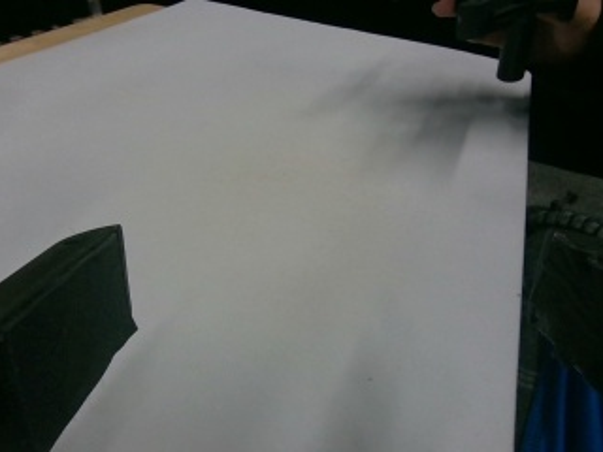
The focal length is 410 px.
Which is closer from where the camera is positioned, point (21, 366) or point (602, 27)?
point (21, 366)

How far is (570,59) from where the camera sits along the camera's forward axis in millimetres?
380

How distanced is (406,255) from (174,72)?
31.5 cm

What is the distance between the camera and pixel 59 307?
0.215ft

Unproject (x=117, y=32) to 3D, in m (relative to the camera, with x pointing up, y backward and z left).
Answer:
(0.238, -0.495, 0.226)

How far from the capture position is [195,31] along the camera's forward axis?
52.0 centimetres

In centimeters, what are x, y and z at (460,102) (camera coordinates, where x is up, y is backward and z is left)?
(12.5, -41.6, -16.0)

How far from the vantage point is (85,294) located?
0.072 m

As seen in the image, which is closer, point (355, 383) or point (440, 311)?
point (355, 383)

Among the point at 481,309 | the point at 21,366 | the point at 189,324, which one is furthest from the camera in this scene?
the point at 481,309

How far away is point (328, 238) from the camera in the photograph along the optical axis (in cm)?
25.4

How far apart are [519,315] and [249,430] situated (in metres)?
0.152

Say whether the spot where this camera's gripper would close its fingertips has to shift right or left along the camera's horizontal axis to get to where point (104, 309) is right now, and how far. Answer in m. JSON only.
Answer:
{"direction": "left", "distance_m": 0.044}

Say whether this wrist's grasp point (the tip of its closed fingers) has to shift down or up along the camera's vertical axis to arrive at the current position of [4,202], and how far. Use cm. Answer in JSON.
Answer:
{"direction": "up", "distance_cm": 2.2}

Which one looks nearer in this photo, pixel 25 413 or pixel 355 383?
pixel 25 413

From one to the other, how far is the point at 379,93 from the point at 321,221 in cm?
21.5

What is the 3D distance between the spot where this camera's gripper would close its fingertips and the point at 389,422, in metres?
0.101

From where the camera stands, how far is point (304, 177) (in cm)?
29.9

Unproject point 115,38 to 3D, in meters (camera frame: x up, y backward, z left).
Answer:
(0.224, -0.480, 0.222)

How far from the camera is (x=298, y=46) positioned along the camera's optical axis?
1.669 feet

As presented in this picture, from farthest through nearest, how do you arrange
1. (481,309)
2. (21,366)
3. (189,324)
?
(481,309)
(189,324)
(21,366)

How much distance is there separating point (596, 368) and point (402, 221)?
0.201 metres

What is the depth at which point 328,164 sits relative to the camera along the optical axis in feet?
1.031

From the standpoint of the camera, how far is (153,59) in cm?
44.4

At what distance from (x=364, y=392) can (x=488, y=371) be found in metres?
0.062

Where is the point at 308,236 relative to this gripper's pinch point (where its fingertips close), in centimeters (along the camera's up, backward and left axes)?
(0.1, -14.0, 0.3)

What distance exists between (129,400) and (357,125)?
0.927 ft
